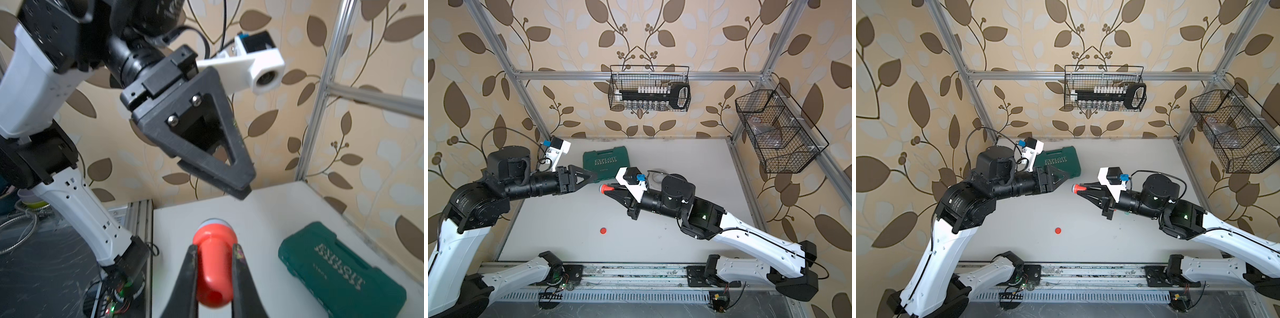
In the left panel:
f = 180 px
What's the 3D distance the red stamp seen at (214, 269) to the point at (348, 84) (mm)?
802 mm
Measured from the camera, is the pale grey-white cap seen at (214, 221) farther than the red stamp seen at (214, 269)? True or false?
true
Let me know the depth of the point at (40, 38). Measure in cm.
17.5 cm
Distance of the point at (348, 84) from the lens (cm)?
63.4 cm
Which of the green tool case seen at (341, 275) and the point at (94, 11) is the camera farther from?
the green tool case seen at (341, 275)
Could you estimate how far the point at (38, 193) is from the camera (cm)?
32.7 cm
